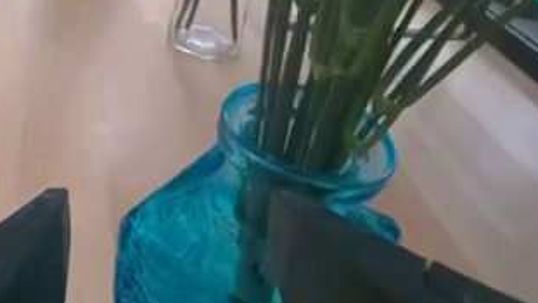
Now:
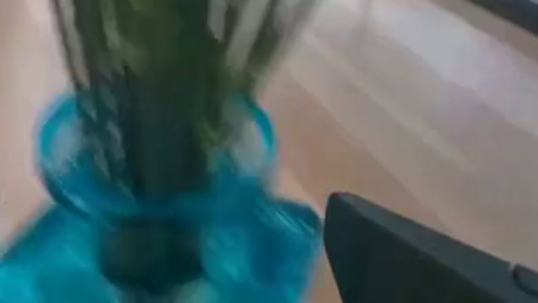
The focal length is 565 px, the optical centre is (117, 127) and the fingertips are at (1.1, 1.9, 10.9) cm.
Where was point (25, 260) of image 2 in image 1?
[176, 189]
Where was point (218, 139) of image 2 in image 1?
[359, 146]
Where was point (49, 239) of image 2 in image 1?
[203, 175]
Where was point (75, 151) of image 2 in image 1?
[244, 122]
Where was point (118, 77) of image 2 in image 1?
[299, 85]
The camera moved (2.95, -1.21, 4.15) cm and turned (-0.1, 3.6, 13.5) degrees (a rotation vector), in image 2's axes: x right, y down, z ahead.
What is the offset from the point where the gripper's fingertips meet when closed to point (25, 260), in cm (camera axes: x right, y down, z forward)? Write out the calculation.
In image 1: (176, 189)
Lens distortion: small
Without the rotation = (176, 189) rotated by (0.1, -3.6, -13.5) degrees = (153, 176)
Disparity in x = 153 - 25 = 128 px
Pixels from centre = 153 - 117 = 36 px
Depth = (focal length * move right - pixels from centre * move ahead) / disparity = (565 * 2.95 - 36 * 4.15) / 128 = (1666.75 - 149.4) / 128 = 1517.35 / 128 = 11.9 cm
Right of the camera = (x - centre x) * depth / focal length = (25 - 117) * 11.9 / 565 = -1.9 cm
Down from the camera = (y - centre y) * depth / focal length = (260 - 127) * 11.9 / 565 = 2.8 cm
From the fingertips = (right, down, depth) - fingertips = (-1.9, 2.8, 11.9) - (1.1, 1.9, 10.9) = (-3.0, 0.9, 1.0) cm
Between the fingers? maybe
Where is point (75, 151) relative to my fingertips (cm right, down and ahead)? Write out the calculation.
In image 1: (244, 122)
Lens distortion: small
Without the rotation = (244, 122) rotated by (0.1, -3.6, -13.5) degrees = (203, 96)
Disparity in x = 203 - 75 = 128 px
Pixels from centre = 203 - 117 = 86 px
Depth = (focal length * move right - pixels from centre * move ahead) / disparity = (565 * 2.95 - 86 * 4.15) / 128 = (1666.75 - 356.9) / 128 = 1309.85 / 128 = 10.2 cm
Right of the camera = (x - centre x) * depth / focal length = (75 - 117) * 10.2 / 565 = -0.8 cm
Down from the camera = (y - centre y) * depth / focal length = (151 - 127) * 10.2 / 565 = 0.4 cm
From the fingertips = (right, down, depth) - fingertips = (-0.8, 0.4, 10.2) - (1.1, 1.9, 10.9) = (-1.9, -1.5, -0.7) cm
Between the fingers? maybe
